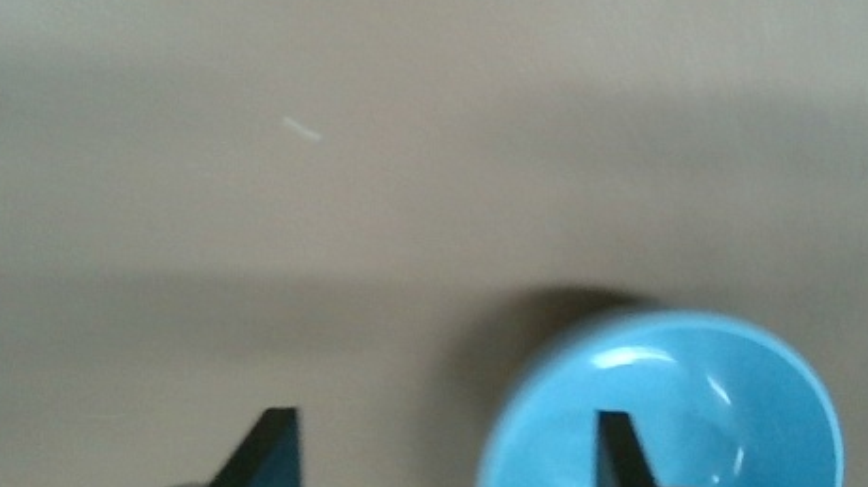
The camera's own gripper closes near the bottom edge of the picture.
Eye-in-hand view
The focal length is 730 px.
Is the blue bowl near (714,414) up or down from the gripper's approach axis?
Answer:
down
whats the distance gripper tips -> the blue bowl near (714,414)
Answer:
17.5 cm
